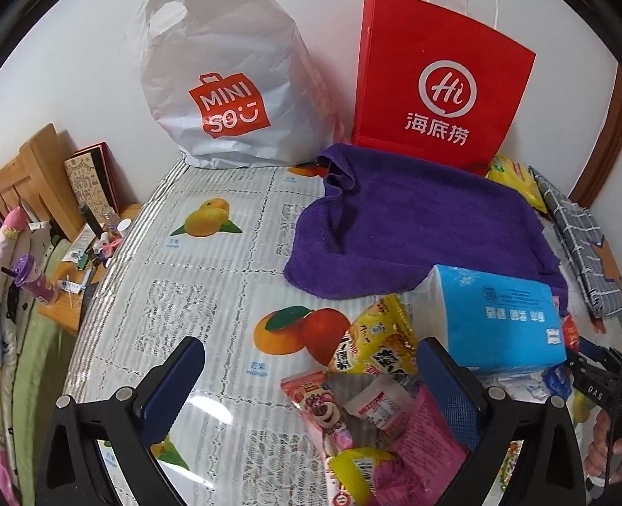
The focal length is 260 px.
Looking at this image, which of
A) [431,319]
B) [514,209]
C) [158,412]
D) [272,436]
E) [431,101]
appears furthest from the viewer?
[514,209]

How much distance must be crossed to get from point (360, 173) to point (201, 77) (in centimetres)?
25.0

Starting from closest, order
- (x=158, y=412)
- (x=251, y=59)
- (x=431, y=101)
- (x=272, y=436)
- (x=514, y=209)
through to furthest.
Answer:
(x=158, y=412)
(x=272, y=436)
(x=251, y=59)
(x=431, y=101)
(x=514, y=209)

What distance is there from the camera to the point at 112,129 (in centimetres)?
41.5

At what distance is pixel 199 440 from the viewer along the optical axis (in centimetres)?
14.2

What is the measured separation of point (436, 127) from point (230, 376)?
38.5 cm

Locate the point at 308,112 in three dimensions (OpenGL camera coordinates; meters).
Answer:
(-0.004, 0.180, -0.292)

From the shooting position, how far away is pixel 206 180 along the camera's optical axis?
336mm

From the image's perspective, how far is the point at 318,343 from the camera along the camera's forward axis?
20.2cm

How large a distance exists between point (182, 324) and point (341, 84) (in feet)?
1.379

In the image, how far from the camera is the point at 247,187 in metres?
0.324

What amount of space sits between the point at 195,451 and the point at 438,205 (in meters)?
0.390

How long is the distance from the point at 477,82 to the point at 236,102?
31.5 centimetres

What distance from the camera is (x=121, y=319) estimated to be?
19.8 cm

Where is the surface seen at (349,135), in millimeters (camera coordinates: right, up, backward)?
(65, 201, -401)

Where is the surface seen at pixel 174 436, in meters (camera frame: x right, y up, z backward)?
(-0.108, -0.142, -0.140)

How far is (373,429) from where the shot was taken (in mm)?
156

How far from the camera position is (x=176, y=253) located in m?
0.253

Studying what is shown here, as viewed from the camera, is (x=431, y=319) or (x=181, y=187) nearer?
(x=431, y=319)

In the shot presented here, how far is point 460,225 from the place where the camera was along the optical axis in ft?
0.978

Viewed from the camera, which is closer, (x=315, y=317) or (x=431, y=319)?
(x=431, y=319)

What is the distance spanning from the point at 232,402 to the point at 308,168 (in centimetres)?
31.1

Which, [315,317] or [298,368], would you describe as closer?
[298,368]
